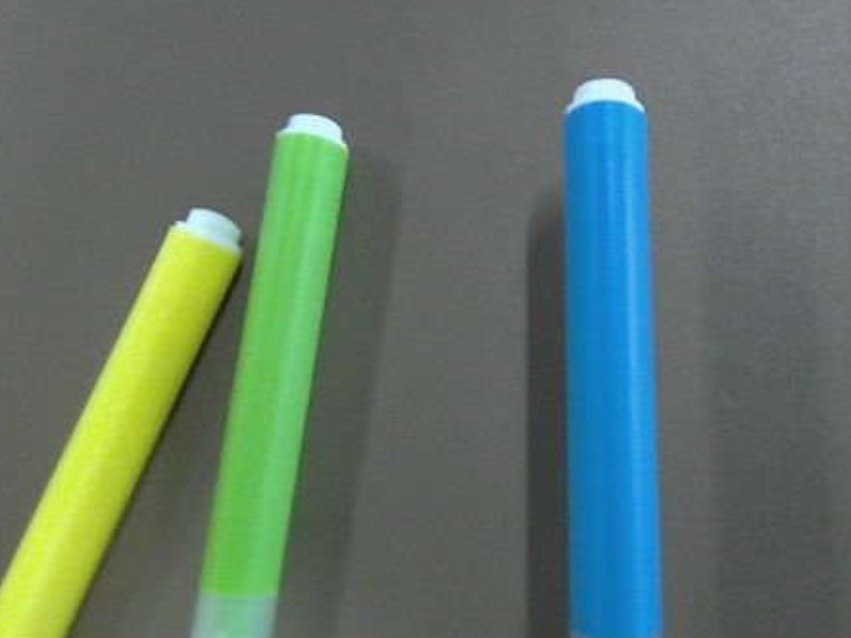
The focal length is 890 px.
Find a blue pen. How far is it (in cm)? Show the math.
Position in the image: (609, 337)
Endpoints: (569, 396), (654, 395)
Size in pixels = √((654 − 569)² + (396 − 395)²) = 85 px
Actual size ≈ 1.4 cm
Distance = focal length × actual size ÷ size in pixels = 890 × 1.4 ÷ 85 = 14.7 cm
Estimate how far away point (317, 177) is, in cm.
18.7
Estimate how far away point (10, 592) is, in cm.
16.9
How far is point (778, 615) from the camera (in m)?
0.173
